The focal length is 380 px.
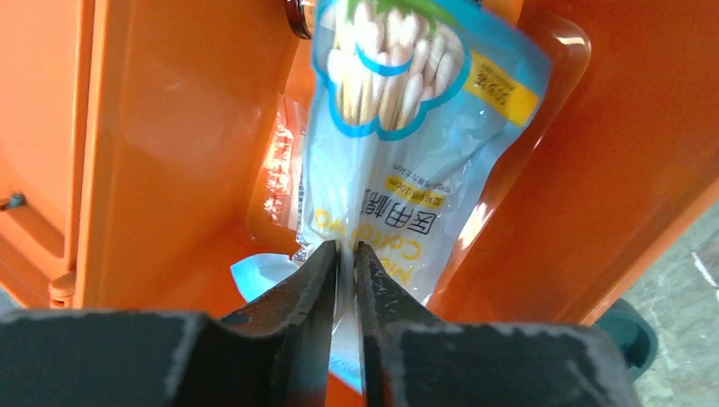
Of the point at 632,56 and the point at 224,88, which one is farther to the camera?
the point at 224,88

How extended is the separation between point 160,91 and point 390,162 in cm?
8.7

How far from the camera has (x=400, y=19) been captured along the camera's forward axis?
0.12m

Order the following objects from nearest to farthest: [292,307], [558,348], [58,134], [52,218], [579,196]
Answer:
[558,348], [292,307], [579,196], [58,134], [52,218]

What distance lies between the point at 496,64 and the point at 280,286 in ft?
0.36

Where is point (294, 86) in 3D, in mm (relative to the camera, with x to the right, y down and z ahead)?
(-37, -68, 220)

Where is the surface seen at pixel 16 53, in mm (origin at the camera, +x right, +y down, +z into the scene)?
(-150, -66, 165)

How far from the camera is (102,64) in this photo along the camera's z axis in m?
0.11

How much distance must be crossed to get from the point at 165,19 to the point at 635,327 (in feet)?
0.58

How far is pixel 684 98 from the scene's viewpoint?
9.7 centimetres

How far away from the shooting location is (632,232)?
9.5 cm

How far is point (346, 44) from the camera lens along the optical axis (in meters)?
0.13

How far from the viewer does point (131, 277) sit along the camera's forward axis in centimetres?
17.1

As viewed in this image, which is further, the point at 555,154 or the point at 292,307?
the point at 555,154

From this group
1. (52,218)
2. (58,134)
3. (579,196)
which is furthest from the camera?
(52,218)

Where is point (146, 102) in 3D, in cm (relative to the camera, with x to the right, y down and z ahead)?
(-7.4, -3.5, 13.1)

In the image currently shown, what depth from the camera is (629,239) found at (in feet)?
0.31

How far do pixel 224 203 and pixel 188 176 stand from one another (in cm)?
5.0

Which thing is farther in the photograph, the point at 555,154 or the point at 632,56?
the point at 555,154

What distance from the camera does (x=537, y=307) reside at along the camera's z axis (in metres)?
0.12

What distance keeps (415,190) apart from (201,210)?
0.400 ft

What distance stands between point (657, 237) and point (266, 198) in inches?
8.35

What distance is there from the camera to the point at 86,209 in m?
0.13
